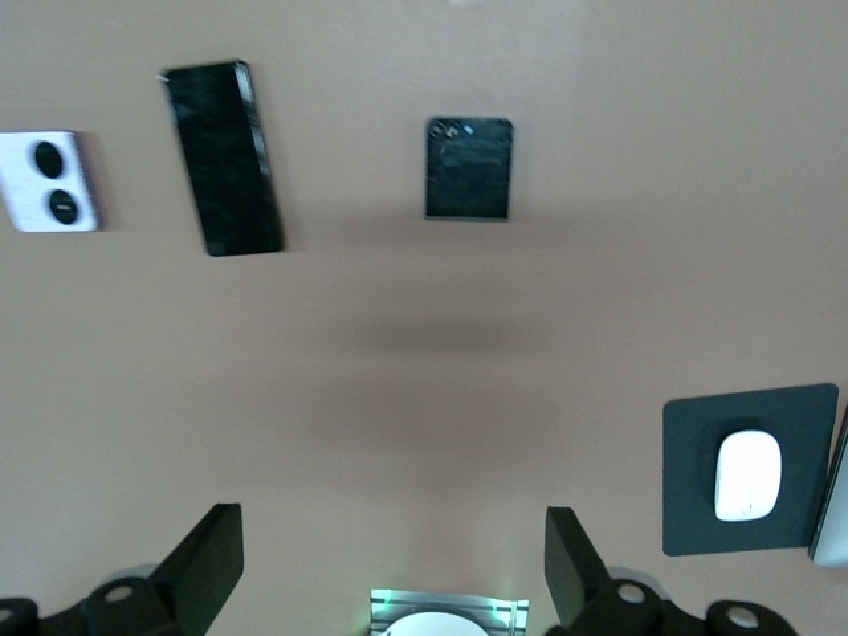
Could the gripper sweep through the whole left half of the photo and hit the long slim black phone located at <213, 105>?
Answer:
yes
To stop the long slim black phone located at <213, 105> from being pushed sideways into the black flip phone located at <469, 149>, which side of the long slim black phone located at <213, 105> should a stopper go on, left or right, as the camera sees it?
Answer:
right
